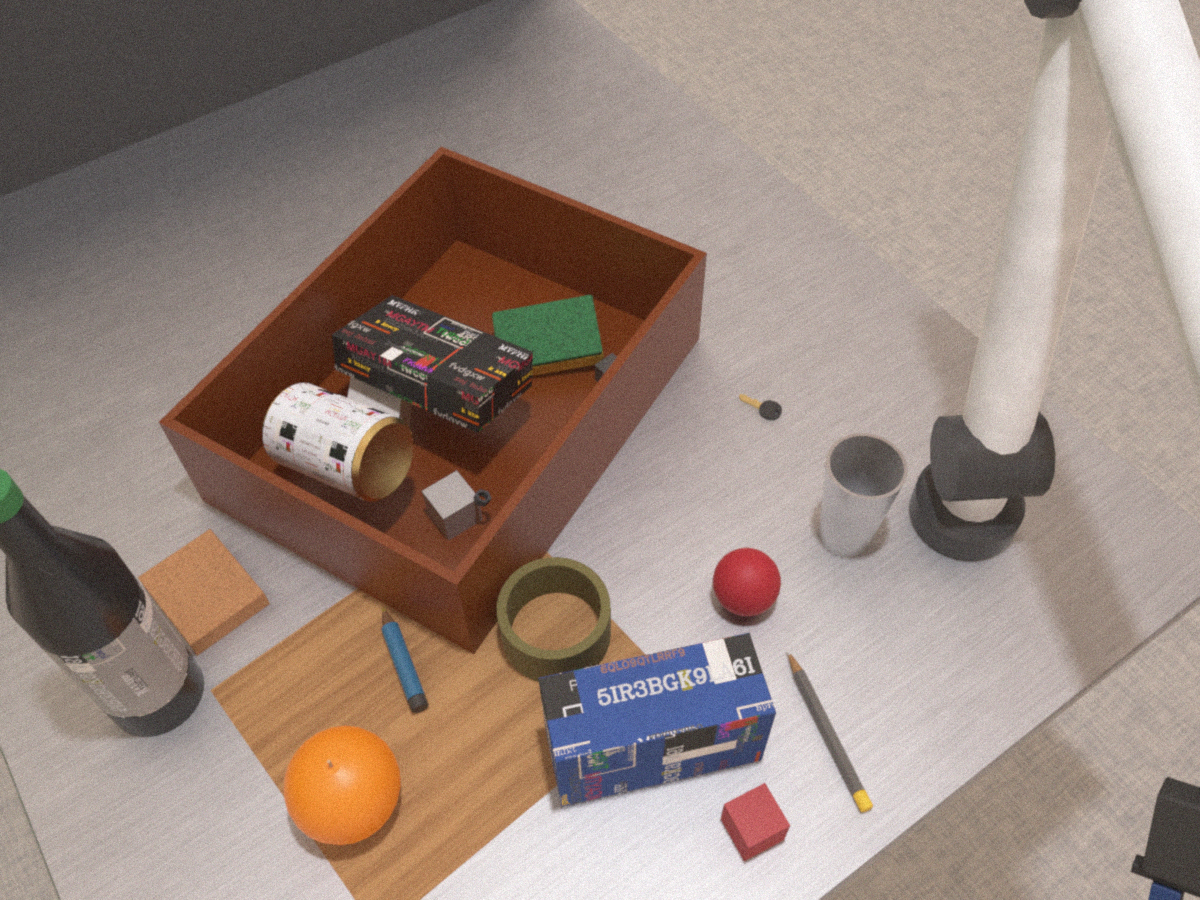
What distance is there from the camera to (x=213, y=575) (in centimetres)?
93.8

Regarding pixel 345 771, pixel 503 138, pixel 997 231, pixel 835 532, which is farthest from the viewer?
pixel 997 231

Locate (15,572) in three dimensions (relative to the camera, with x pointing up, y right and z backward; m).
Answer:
(-0.078, -0.372, -0.703)

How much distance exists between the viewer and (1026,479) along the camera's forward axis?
88.2cm

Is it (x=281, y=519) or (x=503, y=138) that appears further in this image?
(x=503, y=138)

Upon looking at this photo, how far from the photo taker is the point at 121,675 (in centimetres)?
79.3

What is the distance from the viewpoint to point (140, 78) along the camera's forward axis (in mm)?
1251

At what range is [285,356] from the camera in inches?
39.81

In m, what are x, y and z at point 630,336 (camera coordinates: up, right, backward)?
(0.114, 0.031, -1.112)

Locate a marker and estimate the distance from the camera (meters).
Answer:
[403, 664], 0.895 meters

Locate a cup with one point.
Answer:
(861, 475)

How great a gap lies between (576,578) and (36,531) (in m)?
0.408

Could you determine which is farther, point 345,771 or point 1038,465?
point 1038,465

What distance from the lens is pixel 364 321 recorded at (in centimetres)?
99.9

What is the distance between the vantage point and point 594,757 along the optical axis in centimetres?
77.1

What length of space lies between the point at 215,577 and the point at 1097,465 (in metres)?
0.795

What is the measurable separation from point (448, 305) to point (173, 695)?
0.476 m

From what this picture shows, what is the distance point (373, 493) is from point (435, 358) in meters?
0.133

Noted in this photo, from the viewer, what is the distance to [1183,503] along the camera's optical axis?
1870 millimetres
